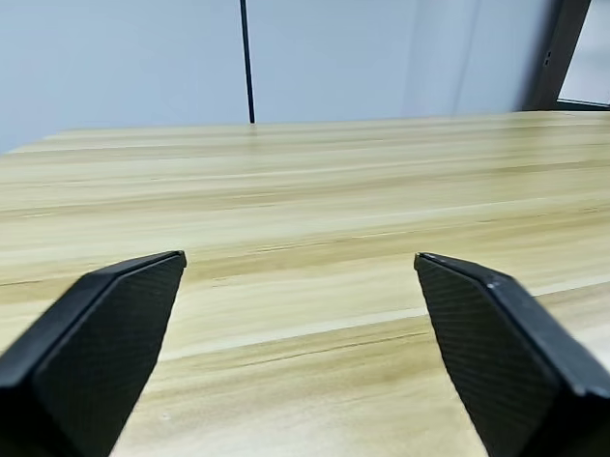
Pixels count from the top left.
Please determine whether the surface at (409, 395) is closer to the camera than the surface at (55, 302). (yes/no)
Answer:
no
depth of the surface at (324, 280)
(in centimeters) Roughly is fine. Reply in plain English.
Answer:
From the lens, the surface at (324, 280) is about 24 cm away.
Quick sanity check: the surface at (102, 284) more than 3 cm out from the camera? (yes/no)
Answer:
yes
